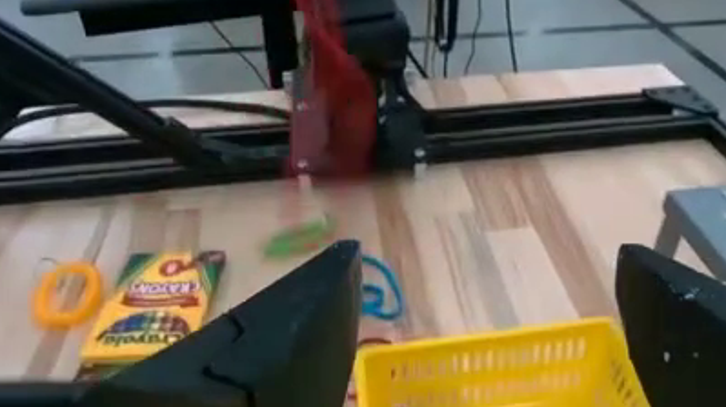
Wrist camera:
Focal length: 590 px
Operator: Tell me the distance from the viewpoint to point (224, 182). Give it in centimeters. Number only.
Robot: 56.0
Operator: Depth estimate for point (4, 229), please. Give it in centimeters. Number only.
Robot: 52.7
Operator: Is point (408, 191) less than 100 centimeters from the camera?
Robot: Yep.
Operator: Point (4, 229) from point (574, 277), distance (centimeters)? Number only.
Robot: 46.6
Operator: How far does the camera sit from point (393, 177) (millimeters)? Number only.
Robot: 556
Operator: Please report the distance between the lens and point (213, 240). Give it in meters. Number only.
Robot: 0.501
